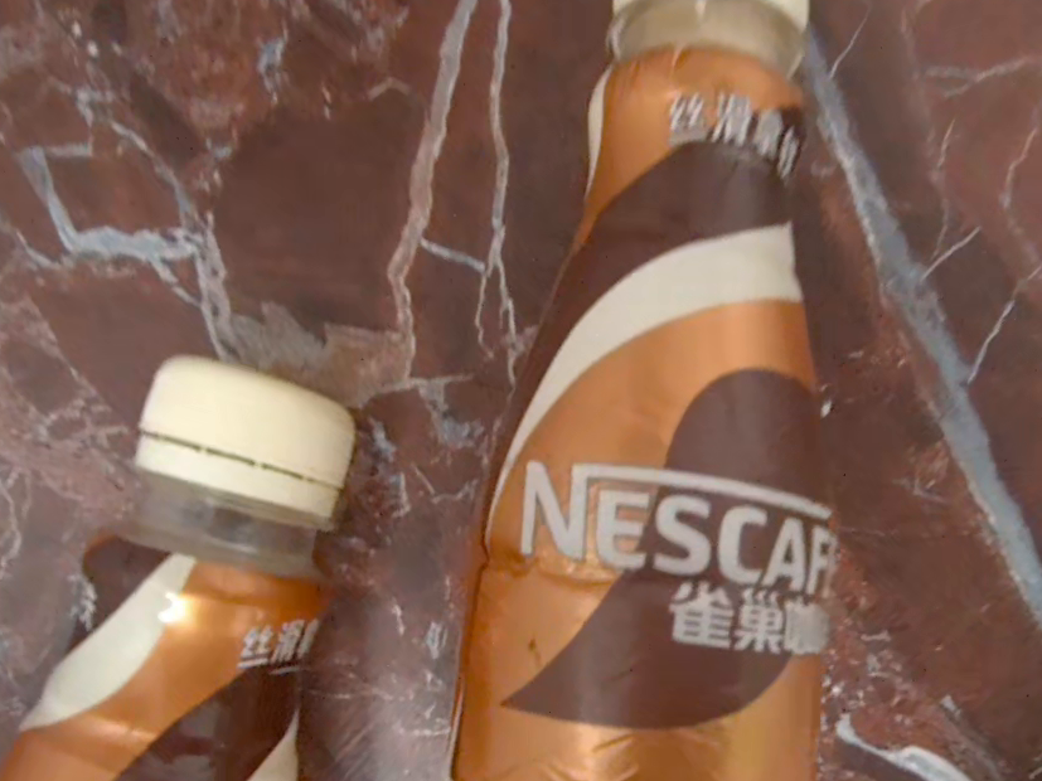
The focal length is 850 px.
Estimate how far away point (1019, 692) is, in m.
0.18
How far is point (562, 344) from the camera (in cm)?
12.3
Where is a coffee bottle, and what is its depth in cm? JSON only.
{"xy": [648, 622], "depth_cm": 11.1}
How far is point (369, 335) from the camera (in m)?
0.16
